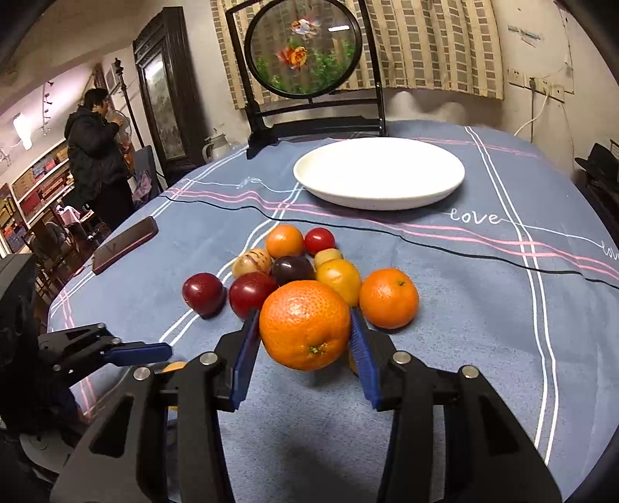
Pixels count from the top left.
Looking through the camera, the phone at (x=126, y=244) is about 35.0 cm away.
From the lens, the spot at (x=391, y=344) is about 8.5 cm away.
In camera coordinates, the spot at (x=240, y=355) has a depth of 8.0 cm.
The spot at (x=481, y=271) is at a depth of 17.1 cm.
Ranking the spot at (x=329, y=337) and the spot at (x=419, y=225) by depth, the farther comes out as the spot at (x=419, y=225).
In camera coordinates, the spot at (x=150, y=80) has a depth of 117.3 cm.
